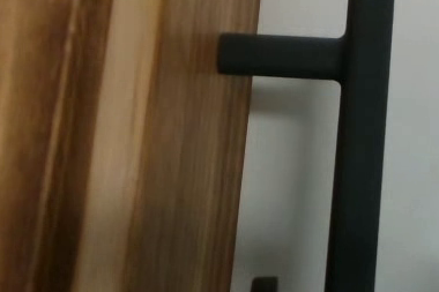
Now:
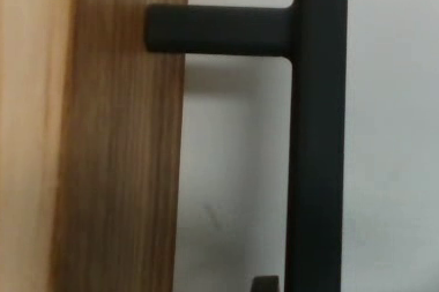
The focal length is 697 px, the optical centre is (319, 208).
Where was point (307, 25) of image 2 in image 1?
moved
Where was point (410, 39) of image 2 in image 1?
out of view
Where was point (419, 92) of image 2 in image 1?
out of view
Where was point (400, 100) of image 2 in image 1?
out of view
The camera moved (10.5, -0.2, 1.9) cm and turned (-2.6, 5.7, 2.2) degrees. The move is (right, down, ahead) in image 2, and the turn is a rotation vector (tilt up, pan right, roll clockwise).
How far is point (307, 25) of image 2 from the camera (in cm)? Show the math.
In image 1: it moved, so can't triangulate
Estimated depth: about 16.9 cm
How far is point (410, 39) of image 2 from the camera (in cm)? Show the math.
In image 1: out of view, so can't triangulate
Estimated depth: about 25.4 cm
